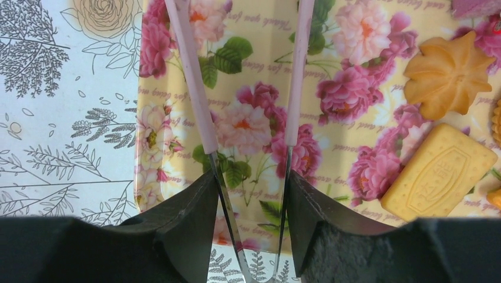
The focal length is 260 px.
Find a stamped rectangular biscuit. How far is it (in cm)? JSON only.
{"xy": [451, 161], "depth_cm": 13.5}
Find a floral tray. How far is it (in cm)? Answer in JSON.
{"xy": [362, 129], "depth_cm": 14.3}
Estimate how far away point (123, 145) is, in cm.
16.1
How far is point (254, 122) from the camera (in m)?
0.148
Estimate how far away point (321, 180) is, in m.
0.151
